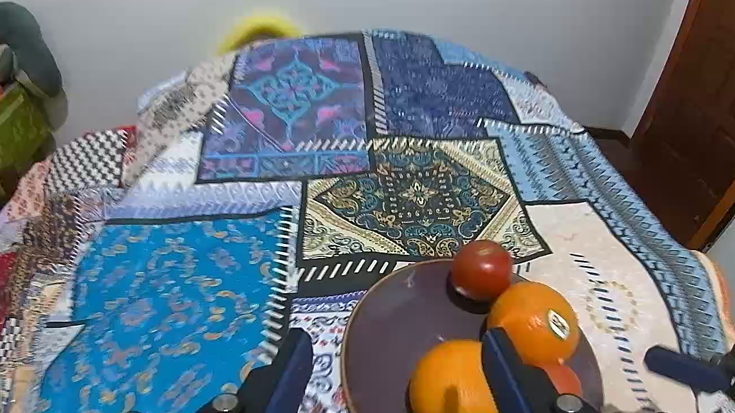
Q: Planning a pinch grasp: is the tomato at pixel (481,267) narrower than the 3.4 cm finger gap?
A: Nope
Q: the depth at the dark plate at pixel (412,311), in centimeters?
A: The z-distance from the camera to the dark plate at pixel (412,311) is 24.8 cm.
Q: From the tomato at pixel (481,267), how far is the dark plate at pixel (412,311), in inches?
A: Taking depth into account, the tomato at pixel (481,267) and the dark plate at pixel (412,311) are 2.3 in apart.
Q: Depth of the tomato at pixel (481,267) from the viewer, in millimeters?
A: The estimated depth of the tomato at pixel (481,267) from the camera is 244 mm.
